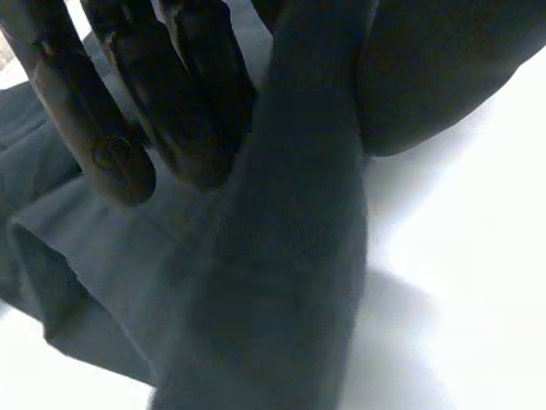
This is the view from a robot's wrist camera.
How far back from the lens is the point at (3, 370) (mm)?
287 millimetres
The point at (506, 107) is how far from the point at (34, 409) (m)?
0.290 metres
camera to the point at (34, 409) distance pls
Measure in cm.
26.2 centimetres
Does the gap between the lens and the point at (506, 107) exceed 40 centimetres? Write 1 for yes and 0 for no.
0
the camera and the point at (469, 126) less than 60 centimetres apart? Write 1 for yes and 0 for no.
1
